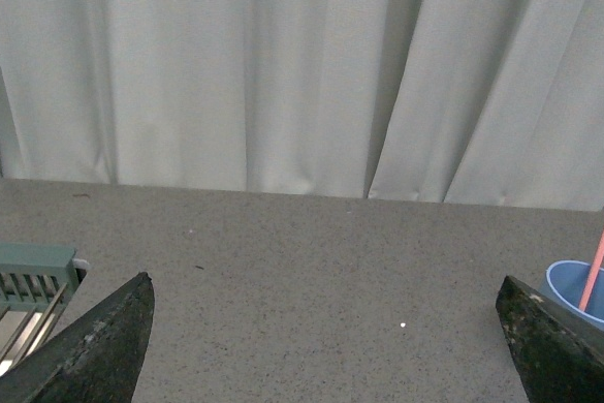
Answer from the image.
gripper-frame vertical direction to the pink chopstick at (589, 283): down
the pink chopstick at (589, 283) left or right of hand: right
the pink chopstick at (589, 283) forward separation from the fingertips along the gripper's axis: 217 mm
